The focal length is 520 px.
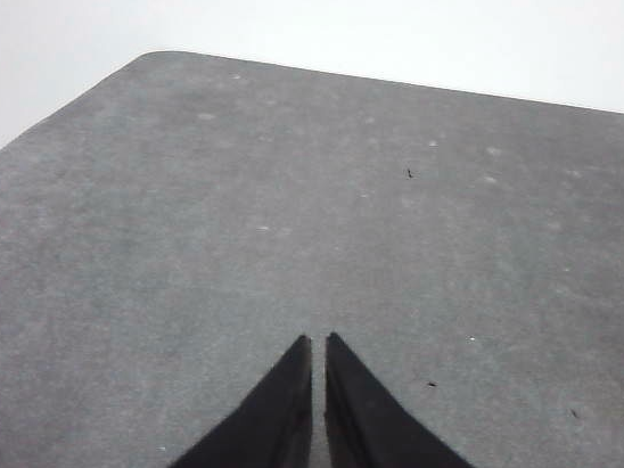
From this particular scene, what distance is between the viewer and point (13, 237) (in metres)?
0.34

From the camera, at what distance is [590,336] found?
1.037 ft

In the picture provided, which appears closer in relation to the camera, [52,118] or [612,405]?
[612,405]

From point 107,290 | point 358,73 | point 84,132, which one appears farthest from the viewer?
point 358,73

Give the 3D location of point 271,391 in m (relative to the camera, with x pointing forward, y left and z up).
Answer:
(0.094, 0.007, -0.029)

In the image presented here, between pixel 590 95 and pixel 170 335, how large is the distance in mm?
655

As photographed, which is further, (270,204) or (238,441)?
(270,204)

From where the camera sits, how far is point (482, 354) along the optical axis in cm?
29.3

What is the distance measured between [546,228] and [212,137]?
12.12 inches

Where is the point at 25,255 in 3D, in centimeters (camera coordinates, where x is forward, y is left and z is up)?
(32.1, 17.5, -1.3)

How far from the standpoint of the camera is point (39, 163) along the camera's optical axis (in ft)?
1.37

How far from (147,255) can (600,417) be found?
27.4 cm

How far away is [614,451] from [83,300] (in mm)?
285

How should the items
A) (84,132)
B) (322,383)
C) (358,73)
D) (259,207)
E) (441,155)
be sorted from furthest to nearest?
(358,73), (441,155), (84,132), (259,207), (322,383)

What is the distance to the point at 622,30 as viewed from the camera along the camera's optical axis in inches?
25.18

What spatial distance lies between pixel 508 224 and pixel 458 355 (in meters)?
0.17

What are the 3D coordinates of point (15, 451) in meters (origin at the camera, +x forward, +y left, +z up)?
(0.217, 0.122, -0.090)

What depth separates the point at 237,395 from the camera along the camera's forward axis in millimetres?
252

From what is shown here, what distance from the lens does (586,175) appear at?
0.51 metres

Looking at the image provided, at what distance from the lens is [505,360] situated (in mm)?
291

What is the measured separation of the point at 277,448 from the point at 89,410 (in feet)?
0.63

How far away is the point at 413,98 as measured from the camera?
0.66 metres

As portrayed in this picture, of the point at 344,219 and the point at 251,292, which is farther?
the point at 344,219
